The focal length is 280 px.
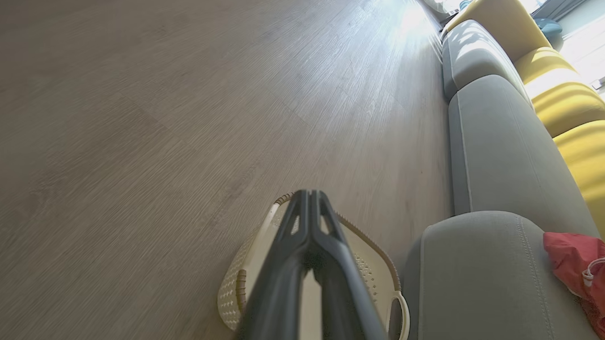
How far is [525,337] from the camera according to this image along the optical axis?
411 millimetres

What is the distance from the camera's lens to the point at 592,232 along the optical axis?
83.3 centimetres

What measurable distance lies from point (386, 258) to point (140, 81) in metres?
0.619

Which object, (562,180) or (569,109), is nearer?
(562,180)

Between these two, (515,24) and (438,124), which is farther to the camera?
(515,24)

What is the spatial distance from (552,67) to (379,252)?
2489 millimetres

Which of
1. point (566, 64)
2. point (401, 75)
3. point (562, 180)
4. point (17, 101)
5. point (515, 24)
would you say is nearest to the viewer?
point (17, 101)

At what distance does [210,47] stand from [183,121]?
273 millimetres

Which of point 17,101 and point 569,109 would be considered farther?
point 569,109

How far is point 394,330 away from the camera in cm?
47.3

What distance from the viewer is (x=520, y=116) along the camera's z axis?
1.163 metres

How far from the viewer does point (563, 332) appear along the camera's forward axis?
0.403m

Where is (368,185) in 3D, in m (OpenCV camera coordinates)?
(0.209, 0.049, 0.868)

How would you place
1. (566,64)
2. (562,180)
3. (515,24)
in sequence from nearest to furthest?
(562,180) → (566,64) → (515,24)

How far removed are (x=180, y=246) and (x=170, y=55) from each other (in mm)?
454

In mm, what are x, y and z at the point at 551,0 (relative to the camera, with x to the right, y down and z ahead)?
(2787, -1908, 2793)

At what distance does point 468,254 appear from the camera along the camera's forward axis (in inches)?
22.43

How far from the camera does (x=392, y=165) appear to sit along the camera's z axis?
39.70 inches

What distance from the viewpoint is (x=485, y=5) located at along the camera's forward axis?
7.612 ft

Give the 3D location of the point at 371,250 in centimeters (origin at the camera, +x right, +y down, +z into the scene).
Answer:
(13.4, 15.8, 54.0)

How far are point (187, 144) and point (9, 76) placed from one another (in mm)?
299

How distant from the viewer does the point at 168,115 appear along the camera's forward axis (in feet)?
1.919

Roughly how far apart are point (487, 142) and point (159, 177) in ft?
4.011
